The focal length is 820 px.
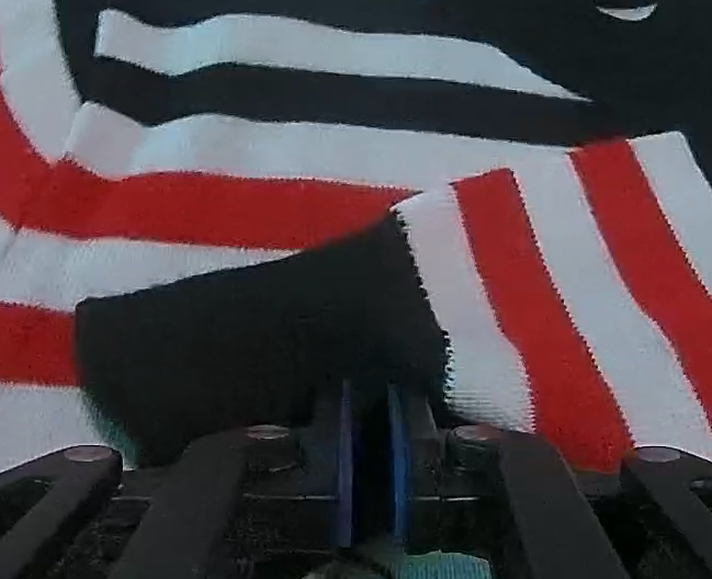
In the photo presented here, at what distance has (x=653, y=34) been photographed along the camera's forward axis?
23.8 cm

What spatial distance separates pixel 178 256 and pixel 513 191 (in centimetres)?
7.8

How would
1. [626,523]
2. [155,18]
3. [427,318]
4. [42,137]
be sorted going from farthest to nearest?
[155,18]
[42,137]
[427,318]
[626,523]

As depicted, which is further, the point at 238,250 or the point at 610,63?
the point at 610,63

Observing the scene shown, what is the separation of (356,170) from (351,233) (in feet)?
0.066

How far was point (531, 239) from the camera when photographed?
0.179m

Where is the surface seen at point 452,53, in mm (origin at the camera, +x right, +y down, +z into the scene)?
(27, -65, 221)

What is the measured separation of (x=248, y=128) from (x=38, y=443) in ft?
0.297

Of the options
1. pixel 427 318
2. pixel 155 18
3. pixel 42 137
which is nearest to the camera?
pixel 427 318

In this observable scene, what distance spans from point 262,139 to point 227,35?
4.0cm

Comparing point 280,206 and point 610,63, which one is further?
point 610,63

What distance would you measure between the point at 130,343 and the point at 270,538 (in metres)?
0.070

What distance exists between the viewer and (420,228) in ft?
0.578

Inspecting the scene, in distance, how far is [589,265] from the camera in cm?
17.7

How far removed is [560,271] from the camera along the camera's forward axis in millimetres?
175

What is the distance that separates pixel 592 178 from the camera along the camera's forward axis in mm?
194

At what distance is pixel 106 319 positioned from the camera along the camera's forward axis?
6.26 inches

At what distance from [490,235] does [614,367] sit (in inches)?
1.58

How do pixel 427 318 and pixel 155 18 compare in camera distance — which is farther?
pixel 155 18

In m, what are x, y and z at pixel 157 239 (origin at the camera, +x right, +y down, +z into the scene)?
(-0.042, -0.010, 0.172)

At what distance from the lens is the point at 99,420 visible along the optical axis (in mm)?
148

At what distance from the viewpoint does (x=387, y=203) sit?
0.184 m

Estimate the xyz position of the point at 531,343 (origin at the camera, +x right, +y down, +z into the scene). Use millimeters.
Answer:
(35, 11, 162)
